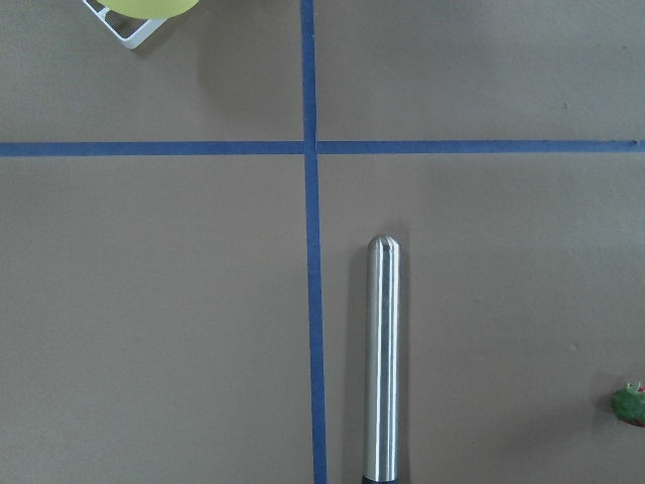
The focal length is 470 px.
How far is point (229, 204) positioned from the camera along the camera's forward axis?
34.2 centimetres

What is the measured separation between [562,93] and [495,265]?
0.148 m

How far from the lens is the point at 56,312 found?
0.328 metres

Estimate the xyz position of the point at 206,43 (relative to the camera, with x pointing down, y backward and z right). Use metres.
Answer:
(-0.146, -0.342, -0.085)

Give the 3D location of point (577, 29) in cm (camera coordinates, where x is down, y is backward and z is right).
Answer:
(-17.2, -37.3, 20.4)

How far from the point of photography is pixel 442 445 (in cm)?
35.7

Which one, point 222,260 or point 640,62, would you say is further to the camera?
point 640,62

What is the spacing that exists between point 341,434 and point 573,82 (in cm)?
32.9

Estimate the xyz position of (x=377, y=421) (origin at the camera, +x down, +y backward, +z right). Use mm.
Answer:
(130, -343, 40)

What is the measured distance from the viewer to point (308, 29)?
0.350 meters

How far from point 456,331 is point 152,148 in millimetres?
263

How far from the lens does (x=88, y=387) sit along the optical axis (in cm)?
33.0

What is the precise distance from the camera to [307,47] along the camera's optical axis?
0.349 metres

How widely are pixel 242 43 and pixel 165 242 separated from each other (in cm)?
15.6

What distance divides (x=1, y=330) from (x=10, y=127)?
142 mm

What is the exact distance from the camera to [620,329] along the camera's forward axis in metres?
0.373

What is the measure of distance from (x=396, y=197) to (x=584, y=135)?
161 mm

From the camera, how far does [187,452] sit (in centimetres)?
33.6

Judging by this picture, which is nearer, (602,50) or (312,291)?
(312,291)

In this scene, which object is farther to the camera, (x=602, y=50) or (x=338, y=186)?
(x=602, y=50)

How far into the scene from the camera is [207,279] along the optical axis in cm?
33.9
